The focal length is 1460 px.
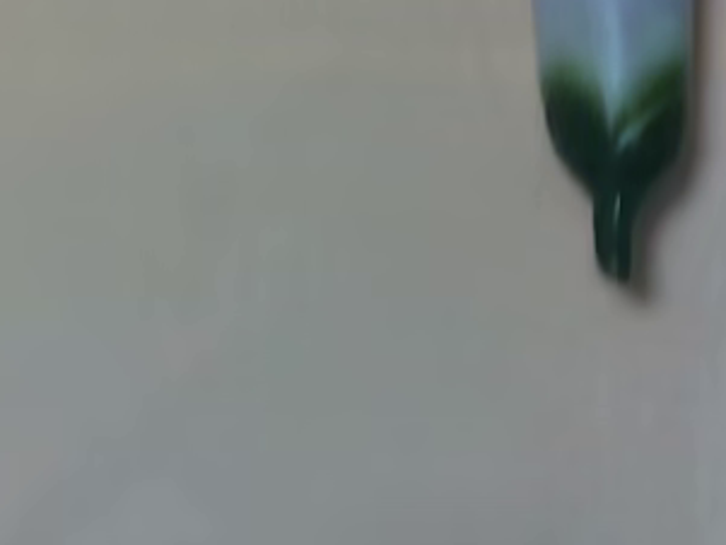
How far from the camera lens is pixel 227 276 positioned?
28.1 centimetres

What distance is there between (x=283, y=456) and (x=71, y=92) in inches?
3.29

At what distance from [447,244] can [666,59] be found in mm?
53

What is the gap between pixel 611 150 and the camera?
0.850 feet

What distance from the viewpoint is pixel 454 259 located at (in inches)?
11.11

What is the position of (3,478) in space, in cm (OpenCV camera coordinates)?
(-6.8, 3.9, 27.4)

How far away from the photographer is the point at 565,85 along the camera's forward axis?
0.864ft

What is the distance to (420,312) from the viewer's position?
28.0 centimetres

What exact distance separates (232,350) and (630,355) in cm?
7.4

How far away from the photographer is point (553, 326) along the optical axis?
0.280 meters

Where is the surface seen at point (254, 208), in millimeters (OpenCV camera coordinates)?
(-21, -12, 284)

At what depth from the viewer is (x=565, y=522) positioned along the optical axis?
0.897 ft

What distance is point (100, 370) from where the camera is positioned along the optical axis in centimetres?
27.8

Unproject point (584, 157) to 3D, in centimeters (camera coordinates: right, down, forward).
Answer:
(3.9, -2.0, 26.3)

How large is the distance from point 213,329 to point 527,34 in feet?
0.276

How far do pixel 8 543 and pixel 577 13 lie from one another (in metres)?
0.142

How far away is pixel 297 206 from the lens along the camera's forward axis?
28.4cm

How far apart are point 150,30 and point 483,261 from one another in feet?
0.264
